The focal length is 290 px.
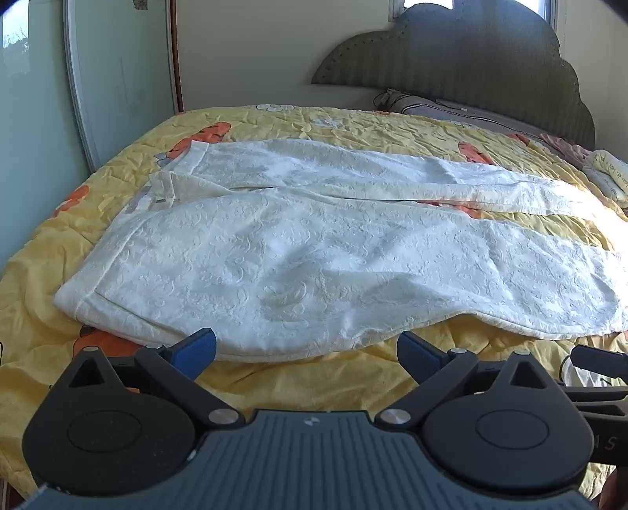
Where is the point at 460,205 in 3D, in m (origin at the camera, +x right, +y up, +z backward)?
(0.210, 0.081, -0.367)

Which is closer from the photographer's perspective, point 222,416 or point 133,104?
point 222,416

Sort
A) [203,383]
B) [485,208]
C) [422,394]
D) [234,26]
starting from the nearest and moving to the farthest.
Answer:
[422,394] → [203,383] → [485,208] → [234,26]

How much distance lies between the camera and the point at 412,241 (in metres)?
0.294

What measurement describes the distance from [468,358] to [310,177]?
0.320 metres

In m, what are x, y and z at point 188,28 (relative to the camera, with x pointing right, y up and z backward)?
(-0.653, 1.257, -1.078)

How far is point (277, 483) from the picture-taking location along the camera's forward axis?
42mm

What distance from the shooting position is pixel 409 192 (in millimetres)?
350

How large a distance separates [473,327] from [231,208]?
0.262 meters

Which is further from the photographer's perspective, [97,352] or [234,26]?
[234,26]

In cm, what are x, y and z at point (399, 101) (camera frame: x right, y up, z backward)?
(41.0, 74.4, -115.4)

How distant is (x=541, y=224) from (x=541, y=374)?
0.426 meters

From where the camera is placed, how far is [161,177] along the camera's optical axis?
0.331 meters

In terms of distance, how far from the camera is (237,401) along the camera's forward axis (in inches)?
6.59

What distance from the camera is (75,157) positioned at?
27.57 inches

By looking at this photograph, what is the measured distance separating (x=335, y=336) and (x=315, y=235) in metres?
0.138

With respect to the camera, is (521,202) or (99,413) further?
(521,202)

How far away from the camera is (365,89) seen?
4.382 ft

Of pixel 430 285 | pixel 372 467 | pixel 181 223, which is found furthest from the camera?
pixel 181 223

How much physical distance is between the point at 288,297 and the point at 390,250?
0.115 metres

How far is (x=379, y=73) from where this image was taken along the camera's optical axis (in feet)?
4.115

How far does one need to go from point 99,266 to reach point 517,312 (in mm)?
389

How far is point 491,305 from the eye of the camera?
203 mm
